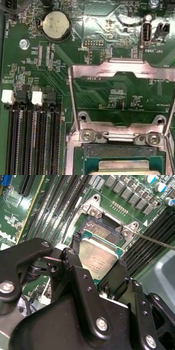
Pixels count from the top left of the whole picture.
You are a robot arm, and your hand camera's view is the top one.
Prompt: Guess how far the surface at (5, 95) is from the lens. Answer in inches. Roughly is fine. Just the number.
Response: 7

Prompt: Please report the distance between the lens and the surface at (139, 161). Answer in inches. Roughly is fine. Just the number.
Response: 6

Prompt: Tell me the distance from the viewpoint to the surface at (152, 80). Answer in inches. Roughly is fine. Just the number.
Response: 8

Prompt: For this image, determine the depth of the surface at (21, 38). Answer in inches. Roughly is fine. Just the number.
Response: 8

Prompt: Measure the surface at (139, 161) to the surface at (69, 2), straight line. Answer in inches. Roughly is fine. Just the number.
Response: 5

